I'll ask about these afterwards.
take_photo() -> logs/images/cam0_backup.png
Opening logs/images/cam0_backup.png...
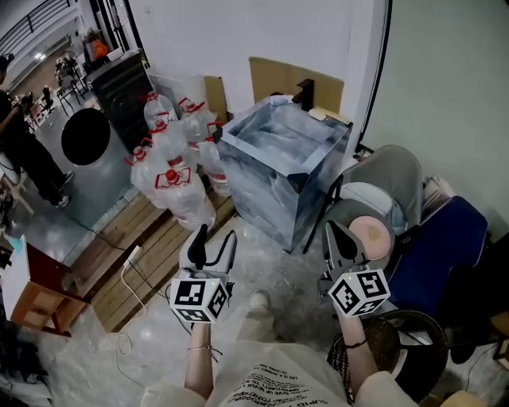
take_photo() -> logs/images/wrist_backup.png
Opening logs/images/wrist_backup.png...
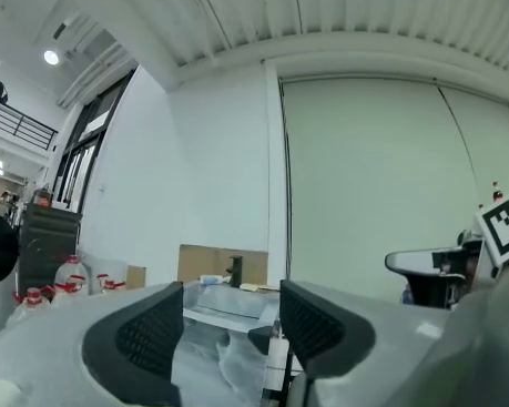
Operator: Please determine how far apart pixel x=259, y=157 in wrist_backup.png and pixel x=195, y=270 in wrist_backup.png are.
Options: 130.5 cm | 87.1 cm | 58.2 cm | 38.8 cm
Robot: 87.1 cm
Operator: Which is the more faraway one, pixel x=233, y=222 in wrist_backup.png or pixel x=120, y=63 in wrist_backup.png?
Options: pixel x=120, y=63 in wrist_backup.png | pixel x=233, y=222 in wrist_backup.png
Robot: pixel x=120, y=63 in wrist_backup.png
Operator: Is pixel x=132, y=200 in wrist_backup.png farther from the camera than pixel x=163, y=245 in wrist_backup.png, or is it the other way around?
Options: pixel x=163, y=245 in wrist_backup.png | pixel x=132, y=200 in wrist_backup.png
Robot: pixel x=132, y=200 in wrist_backup.png
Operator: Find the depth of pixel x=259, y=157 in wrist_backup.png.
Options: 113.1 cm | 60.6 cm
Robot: 113.1 cm
